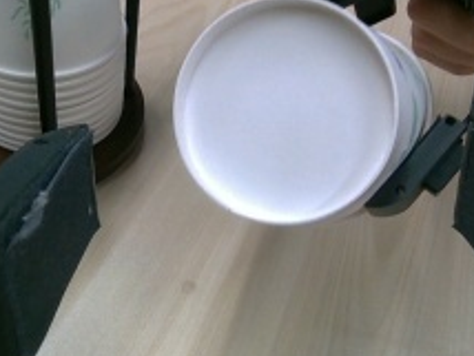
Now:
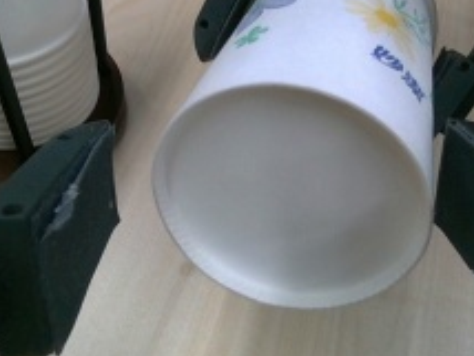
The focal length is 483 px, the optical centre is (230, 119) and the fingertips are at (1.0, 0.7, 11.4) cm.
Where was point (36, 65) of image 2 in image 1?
[77, 79]
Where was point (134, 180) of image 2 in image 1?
[145, 197]
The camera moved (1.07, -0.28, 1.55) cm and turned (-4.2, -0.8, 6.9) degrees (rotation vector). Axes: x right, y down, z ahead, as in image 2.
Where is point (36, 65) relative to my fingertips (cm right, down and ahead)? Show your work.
Match in image 1: (77, 79)
Lens distortion: small
Corrected for the turn = (77, 79) rotated by (4.2, 0.8, -6.9) degrees = (77, 62)
Disparity in x = 77 - 36 = 41 px
Pixels from centre = 77 - 230 = -153 px
Depth = (focal length × move right - pixels from centre × move ahead) / disparity = (483 × 1.07 - (-153) × 1.55) / 41 = (516.81 - (-237.15)) / 41 = 753.96 / 41 = 18.4 cm
Right of the camera = (x - centre x) × depth / focal length = (36 - 230) × 18.4 / 483 = -7.4 cm
Down from the camera = (y - centre y) × depth / focal length = (65 - 119) × 18.4 / 483 = -2.1 cm
From the fingertips = (right, down, depth) - fingertips = (-7.4, -2.1, 18.4) - (1.0, 0.7, 11.4) = (-8.4, -2.8, 7.0) cm
If I closed now, would that point be between the fingertips? no
